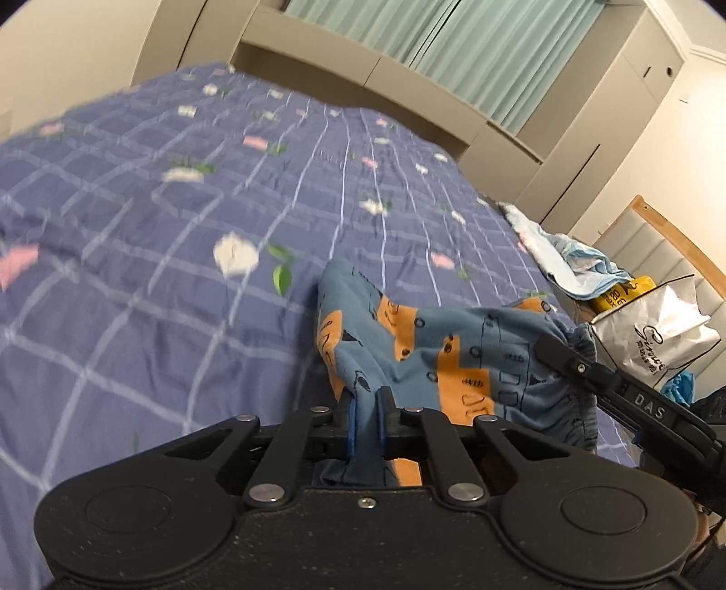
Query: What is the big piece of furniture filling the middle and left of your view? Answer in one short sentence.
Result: It is a bed with a patterned cover.
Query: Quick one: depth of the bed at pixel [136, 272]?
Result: 8.1 inches.
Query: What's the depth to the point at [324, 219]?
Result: 15.9 inches.
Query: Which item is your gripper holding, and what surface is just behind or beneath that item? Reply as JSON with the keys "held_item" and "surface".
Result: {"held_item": "blue and orange cloth", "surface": "bed"}
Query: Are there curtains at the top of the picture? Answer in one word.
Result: Yes
